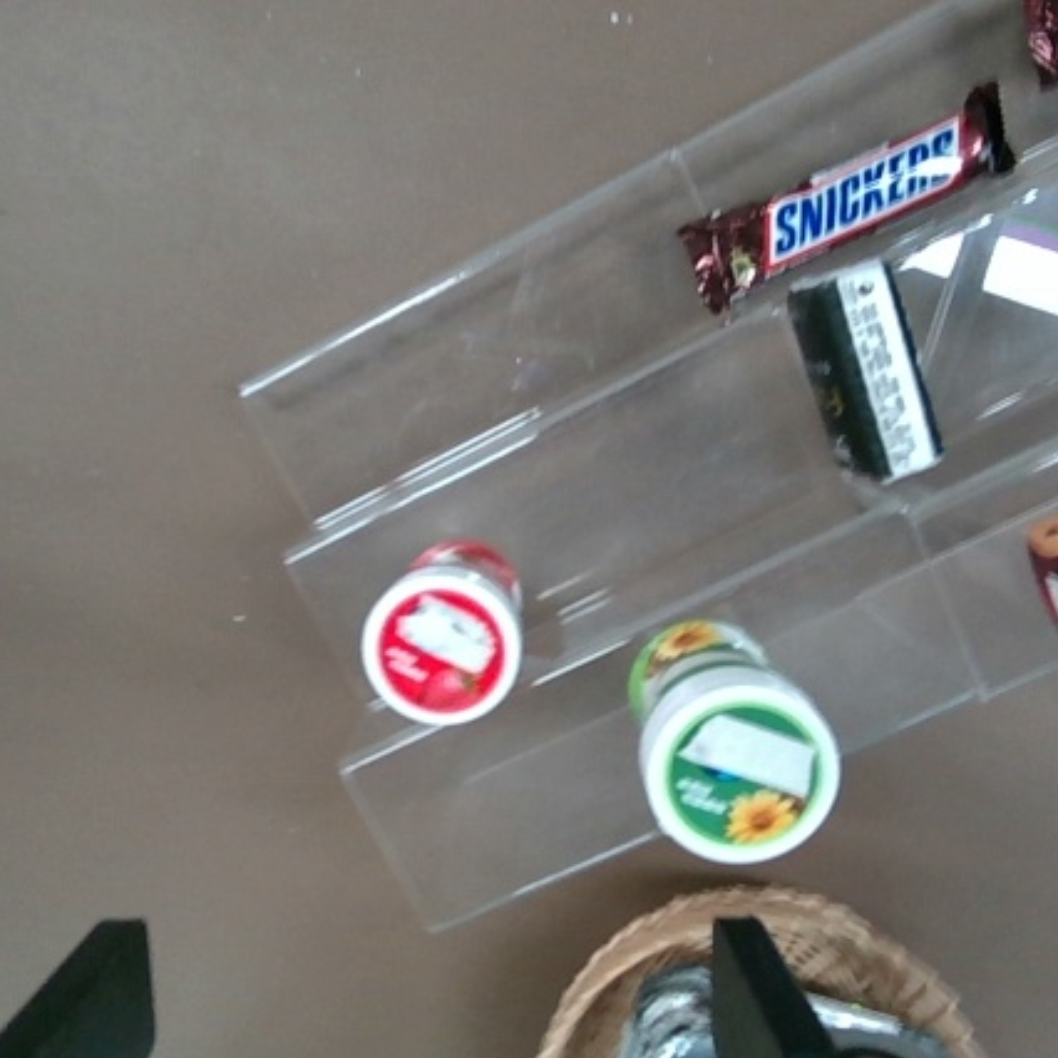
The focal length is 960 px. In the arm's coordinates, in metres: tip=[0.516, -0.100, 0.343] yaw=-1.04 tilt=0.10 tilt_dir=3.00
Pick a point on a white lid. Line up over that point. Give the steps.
White lid: at (443, 634)
Where the gripper would land: (501, 645)
Offset right in the image ≈ -0.020 m
Offset up in the image ≈ 0.004 m
Image right, in the arm's axes = (cos(yaw), sin(yaw)) = (cos(-1.04), sin(-1.04)) = (0.506, -0.862)
Image up, in the arm's axes = (-sin(yaw), cos(yaw)) = (0.862, 0.506)
Move = offset right * image right + offset up * image up = -0.020 * (0.506, -0.862) + 0.004 * (0.862, 0.506) = (-0.007, 0.019) m
Goal = tip + move = (0.516, -0.100) + (-0.007, 0.019) = (0.509, -0.081) m
Length of the move = sqrt((-0.007)^2 + 0.019^2) = 0.02025 m
Already lined up (within 0.02 m)? 0.02025 >= 0.02, so no
